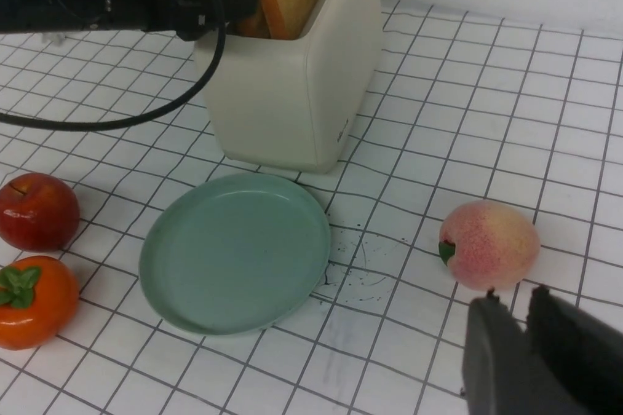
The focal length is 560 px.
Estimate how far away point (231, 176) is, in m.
0.60
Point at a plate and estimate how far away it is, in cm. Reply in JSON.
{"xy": [235, 252], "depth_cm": 55.1}
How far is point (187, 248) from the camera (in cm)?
56.2
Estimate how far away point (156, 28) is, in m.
0.44
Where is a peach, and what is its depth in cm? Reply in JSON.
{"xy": [489, 240], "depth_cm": 44.2}
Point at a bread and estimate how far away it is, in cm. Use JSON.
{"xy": [289, 5], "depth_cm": 50.1}
